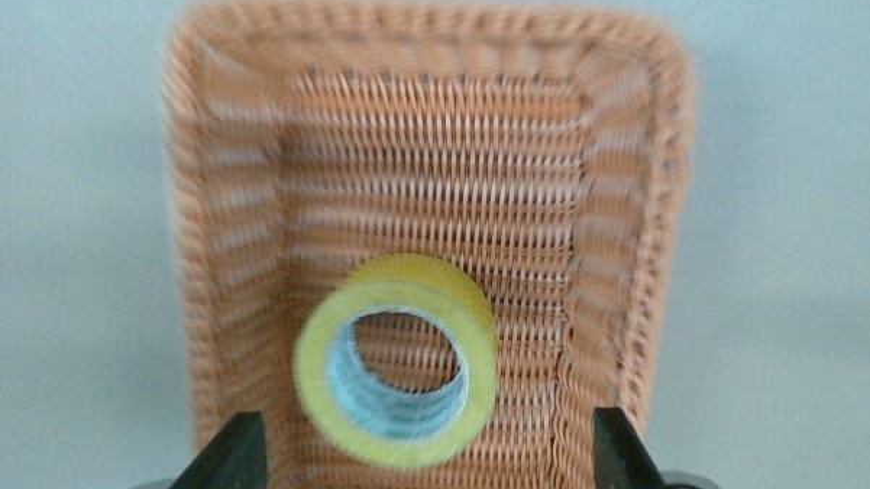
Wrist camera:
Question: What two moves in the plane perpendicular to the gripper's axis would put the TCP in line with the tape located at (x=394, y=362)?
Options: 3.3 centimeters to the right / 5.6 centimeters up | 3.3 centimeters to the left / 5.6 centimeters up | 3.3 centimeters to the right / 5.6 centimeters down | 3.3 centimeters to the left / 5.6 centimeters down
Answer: 3.3 centimeters to the left / 5.6 centimeters down

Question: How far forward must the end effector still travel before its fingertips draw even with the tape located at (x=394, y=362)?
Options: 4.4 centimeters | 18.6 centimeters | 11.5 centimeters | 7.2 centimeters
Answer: 18.6 centimeters

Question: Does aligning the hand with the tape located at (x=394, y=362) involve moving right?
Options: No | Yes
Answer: No

